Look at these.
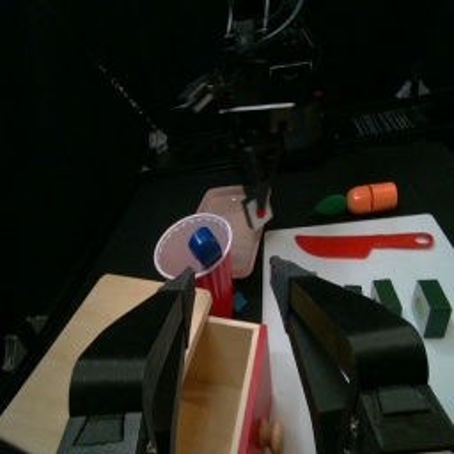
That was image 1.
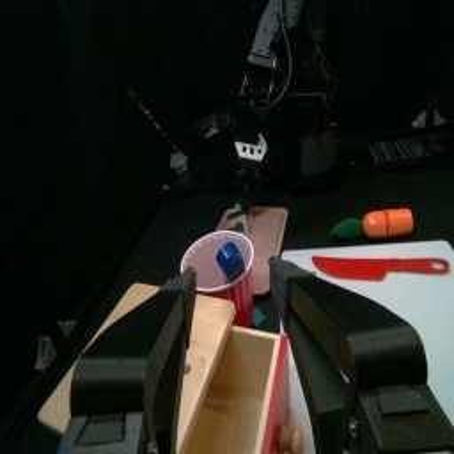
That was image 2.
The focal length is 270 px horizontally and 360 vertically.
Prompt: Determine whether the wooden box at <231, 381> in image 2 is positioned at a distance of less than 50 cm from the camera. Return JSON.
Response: {"value": true}

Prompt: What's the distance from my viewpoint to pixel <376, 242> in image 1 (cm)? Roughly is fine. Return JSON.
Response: {"value_cm": 40}

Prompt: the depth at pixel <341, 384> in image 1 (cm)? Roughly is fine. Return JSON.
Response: {"value_cm": 10}

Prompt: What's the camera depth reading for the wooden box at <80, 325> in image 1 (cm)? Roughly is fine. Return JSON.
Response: {"value_cm": 27}

